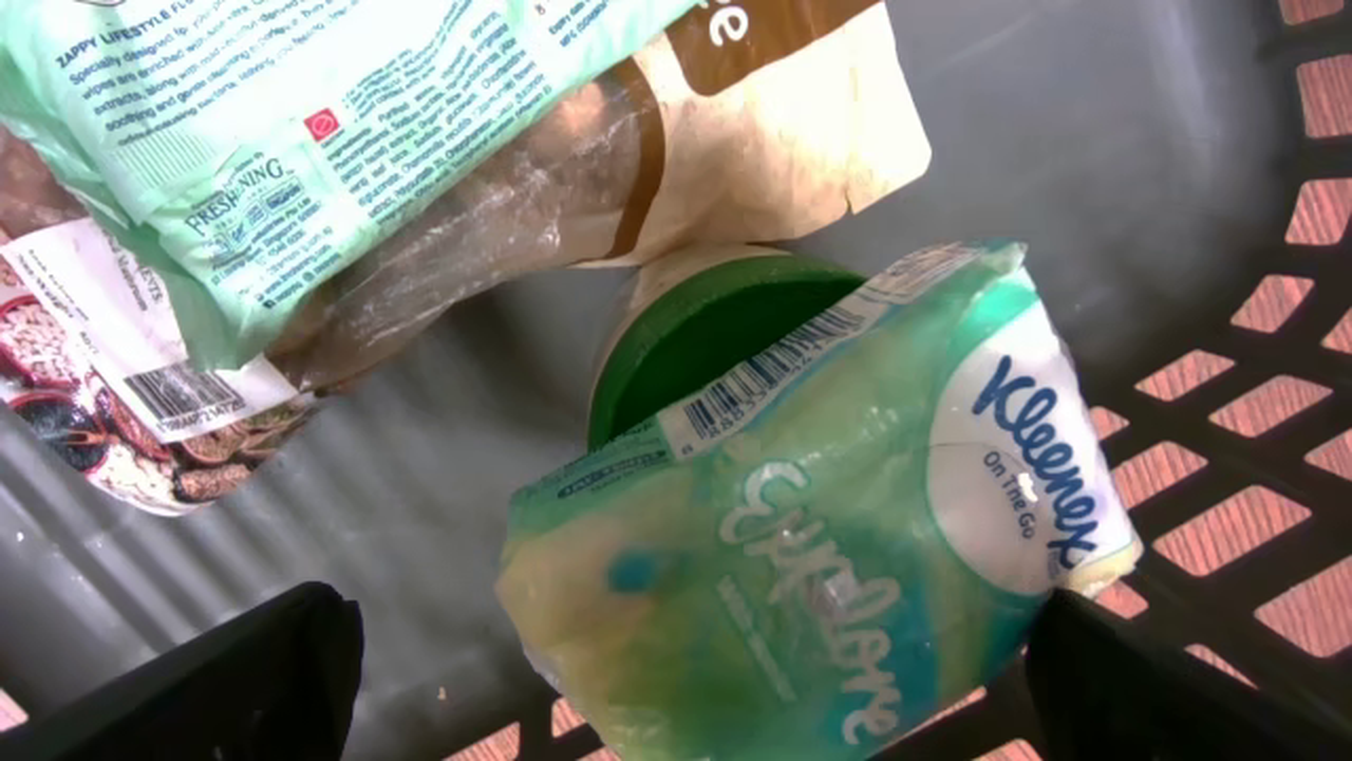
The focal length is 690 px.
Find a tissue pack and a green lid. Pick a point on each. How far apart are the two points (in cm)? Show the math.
Tissue pack: pixel (846, 531), depth ~ 8.1 cm
Green lid: pixel (677, 341), depth ~ 10.3 cm
Difference across the image ~ 3.1 cm
Depth difference = 10.3 - 8.1 = 2.2 cm
Distance = sqrt(difference across the image**2 + depth difference**2) = sqrt(3.1**2 + 2.2**2) = 3.8 cm
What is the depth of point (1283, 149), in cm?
17.8
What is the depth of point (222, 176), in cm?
12.3
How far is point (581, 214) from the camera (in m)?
0.15
